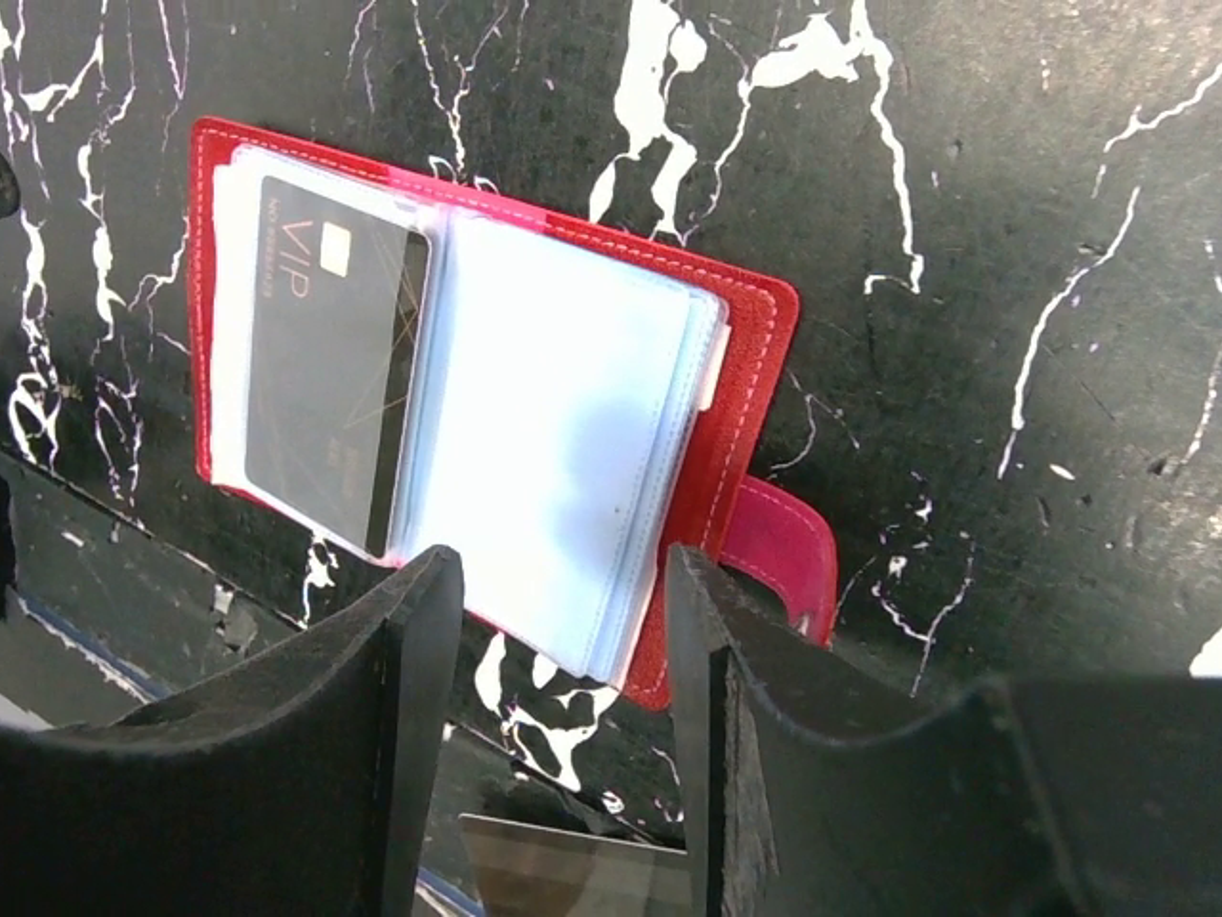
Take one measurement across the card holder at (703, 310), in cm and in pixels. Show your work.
Real size ≈ 9.6 cm
Edges: (391, 563), (503, 200)
Size in the image = √((503 - 391)² + (563 - 200)²) = 380 px
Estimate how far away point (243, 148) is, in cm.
20.2
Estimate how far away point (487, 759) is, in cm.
24.6
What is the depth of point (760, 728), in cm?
6.9
